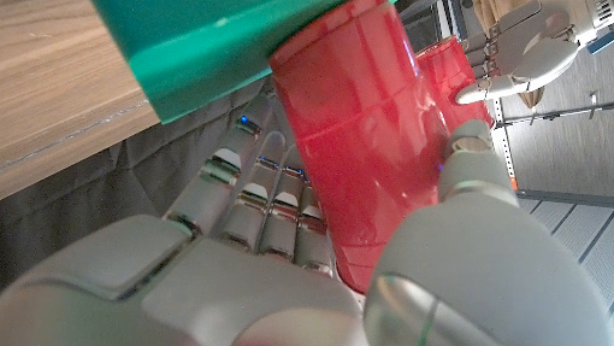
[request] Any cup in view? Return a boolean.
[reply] true
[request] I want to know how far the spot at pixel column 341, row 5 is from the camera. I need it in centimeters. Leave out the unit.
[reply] 9.3
